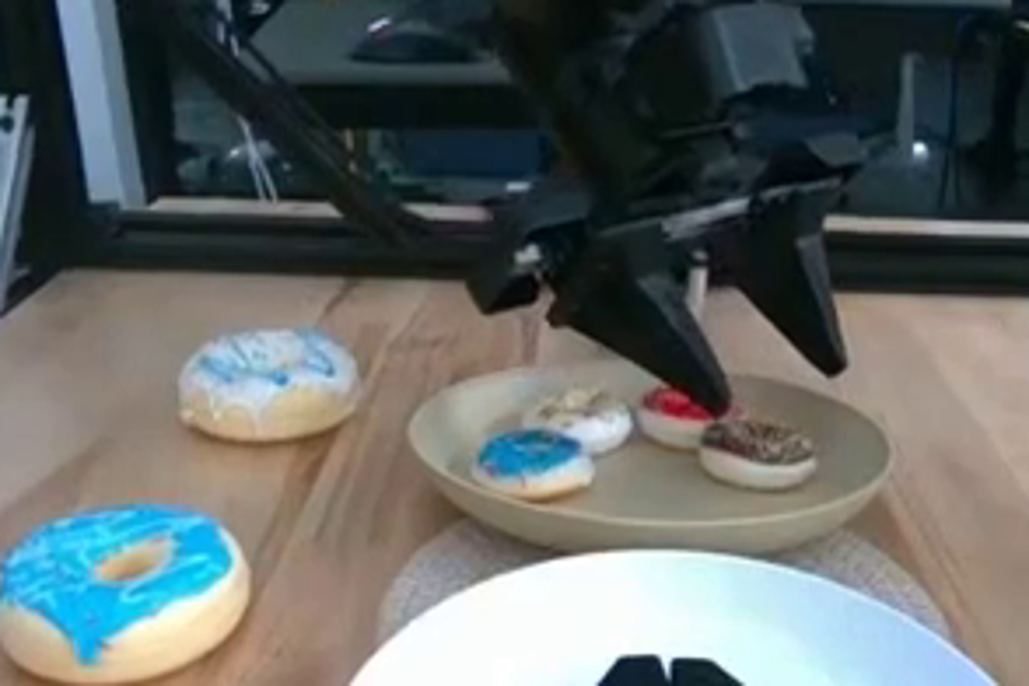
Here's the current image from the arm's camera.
Q1. Let me know the length of the white donut located at (264, 386).
A1. 81 mm.

